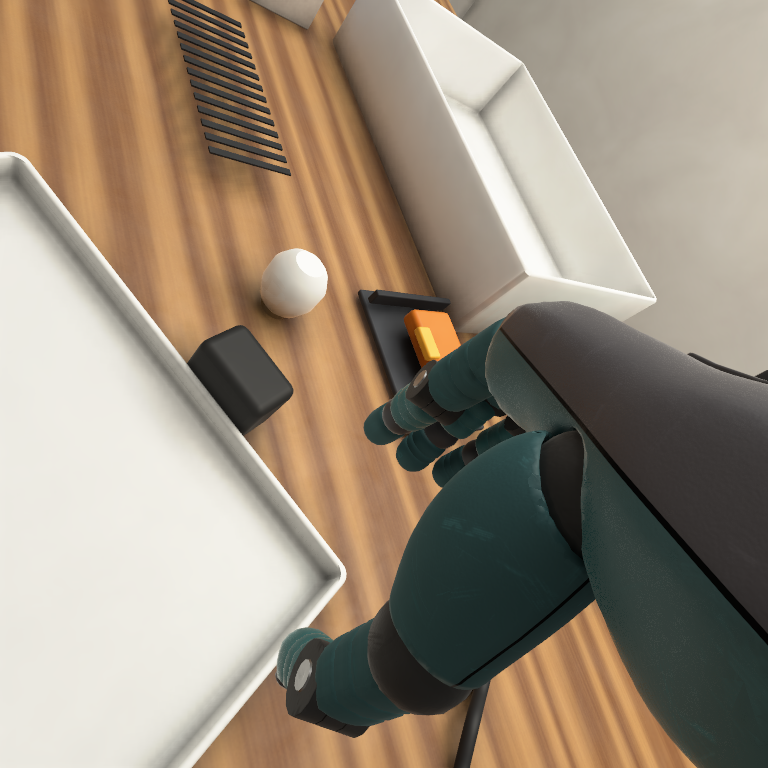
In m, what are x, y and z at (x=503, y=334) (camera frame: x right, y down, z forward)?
(0.028, -0.012, 0.122)

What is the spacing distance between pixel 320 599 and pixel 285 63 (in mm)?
702

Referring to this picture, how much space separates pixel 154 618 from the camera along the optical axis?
0.318 metres

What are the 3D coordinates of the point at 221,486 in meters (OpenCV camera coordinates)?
(-0.120, 0.076, 0.382)

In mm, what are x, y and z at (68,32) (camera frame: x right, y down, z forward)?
(-307, -342, 501)

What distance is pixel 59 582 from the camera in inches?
11.72

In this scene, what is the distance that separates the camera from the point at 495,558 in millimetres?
80

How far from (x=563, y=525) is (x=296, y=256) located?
409 mm

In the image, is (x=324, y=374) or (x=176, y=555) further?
(x=324, y=374)

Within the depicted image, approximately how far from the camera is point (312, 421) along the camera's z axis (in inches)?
18.40

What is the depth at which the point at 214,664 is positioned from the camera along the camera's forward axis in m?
0.327

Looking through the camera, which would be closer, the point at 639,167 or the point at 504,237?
the point at 504,237

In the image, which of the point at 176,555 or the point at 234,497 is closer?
the point at 176,555

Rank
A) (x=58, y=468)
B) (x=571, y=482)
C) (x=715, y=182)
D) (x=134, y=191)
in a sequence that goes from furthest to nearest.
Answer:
(x=715, y=182) > (x=134, y=191) > (x=58, y=468) > (x=571, y=482)

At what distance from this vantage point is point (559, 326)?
0.105m

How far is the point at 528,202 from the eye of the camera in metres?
0.992

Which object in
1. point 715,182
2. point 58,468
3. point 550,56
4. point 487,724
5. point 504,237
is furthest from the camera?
point 550,56

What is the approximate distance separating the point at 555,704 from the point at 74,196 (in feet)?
2.048

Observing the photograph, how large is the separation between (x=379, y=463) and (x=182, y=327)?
0.214 m

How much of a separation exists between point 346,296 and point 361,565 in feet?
0.945

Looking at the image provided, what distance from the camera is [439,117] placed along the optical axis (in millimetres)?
666

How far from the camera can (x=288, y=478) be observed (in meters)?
0.426

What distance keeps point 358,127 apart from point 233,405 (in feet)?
1.827
